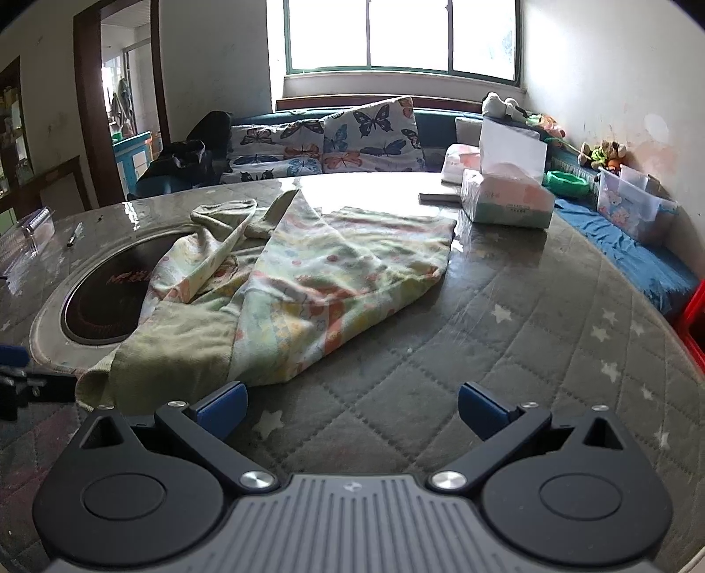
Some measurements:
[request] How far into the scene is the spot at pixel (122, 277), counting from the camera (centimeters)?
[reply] ~34.1 centimeters.
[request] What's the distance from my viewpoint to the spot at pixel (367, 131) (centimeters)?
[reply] ~171.4 centimeters.
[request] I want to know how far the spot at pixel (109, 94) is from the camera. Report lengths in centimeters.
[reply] ~233.6 centimeters.
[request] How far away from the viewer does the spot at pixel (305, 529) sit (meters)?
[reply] ~0.042 meters.
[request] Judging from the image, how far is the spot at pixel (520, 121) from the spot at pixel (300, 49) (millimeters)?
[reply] ~1858 millimeters.
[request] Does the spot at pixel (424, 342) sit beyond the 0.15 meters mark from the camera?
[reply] Yes.
